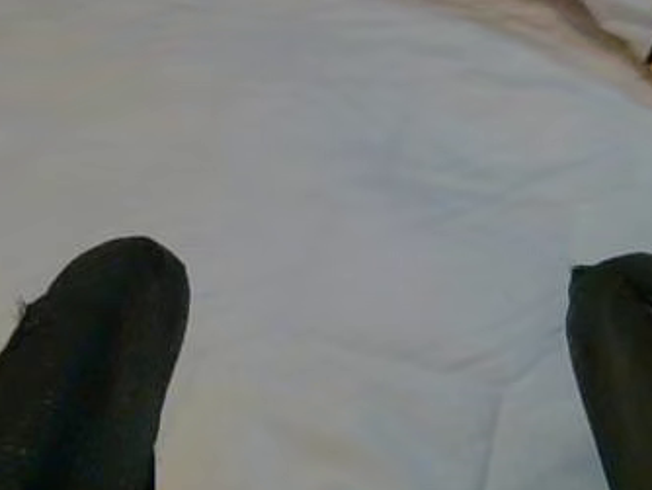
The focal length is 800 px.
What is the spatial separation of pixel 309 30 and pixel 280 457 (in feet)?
1.14

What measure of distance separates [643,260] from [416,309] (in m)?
0.27

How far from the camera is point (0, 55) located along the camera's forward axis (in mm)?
603

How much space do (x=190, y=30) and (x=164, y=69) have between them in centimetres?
6.1

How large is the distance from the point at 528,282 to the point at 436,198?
70 millimetres

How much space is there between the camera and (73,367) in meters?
0.07

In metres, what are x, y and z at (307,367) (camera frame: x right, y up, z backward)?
(-0.008, -0.052, -0.339)

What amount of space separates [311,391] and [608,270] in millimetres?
247

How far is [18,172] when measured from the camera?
47.2cm

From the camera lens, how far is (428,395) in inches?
12.95

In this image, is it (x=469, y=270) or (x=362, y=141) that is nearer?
(x=469, y=270)

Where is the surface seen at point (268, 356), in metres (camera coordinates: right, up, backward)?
(-0.025, -0.048, -0.344)

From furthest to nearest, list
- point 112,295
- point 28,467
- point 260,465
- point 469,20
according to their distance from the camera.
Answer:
point 469,20, point 260,465, point 112,295, point 28,467

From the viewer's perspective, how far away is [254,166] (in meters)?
0.45

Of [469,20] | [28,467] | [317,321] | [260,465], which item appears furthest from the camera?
[469,20]

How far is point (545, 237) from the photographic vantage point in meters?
0.38

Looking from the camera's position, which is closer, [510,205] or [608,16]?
[510,205]

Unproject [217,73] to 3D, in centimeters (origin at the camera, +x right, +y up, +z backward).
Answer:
(-7.3, 11.5, -53.1)

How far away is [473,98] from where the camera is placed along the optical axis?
469 millimetres

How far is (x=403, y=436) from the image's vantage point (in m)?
0.32

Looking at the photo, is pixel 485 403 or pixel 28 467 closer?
pixel 28 467

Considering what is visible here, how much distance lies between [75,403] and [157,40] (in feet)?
1.82

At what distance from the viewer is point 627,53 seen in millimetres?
485
